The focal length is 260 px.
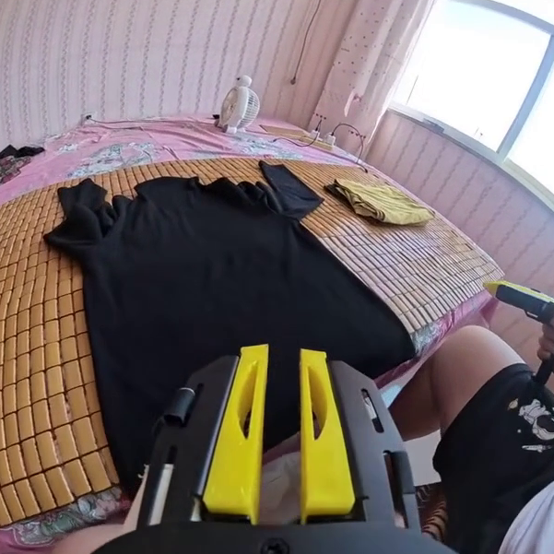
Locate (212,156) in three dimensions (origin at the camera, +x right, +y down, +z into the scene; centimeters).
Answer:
(-25.0, -48.8, 98.5)

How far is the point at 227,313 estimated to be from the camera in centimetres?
38.0

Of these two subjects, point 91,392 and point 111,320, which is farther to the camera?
point 111,320

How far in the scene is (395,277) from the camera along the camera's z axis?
587mm

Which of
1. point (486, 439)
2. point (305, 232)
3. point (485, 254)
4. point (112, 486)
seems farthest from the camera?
point (485, 254)

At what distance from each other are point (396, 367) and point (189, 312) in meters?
0.38

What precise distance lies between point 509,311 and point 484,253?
0.75 meters

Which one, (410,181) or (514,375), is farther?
(410,181)

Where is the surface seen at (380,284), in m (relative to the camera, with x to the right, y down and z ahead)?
(0.225, 0.009, 0.545)

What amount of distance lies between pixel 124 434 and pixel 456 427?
1.543 ft

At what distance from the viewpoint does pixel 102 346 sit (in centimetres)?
29.3

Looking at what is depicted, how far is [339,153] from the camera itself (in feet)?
5.02

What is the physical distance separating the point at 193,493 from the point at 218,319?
12.82 inches

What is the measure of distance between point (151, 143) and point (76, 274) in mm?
942

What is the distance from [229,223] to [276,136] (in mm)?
1185

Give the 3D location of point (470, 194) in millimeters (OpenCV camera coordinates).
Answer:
(1303, -655, 1493)

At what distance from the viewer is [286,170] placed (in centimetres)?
96.4

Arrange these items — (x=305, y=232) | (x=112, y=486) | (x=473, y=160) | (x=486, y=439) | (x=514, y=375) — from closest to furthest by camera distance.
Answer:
1. (x=112, y=486)
2. (x=486, y=439)
3. (x=514, y=375)
4. (x=305, y=232)
5. (x=473, y=160)

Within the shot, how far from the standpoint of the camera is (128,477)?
0.18 metres

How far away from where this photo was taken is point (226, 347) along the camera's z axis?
0.33m

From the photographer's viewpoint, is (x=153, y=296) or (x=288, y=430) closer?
(x=288, y=430)

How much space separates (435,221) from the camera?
3.402 feet

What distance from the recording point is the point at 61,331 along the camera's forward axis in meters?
0.30
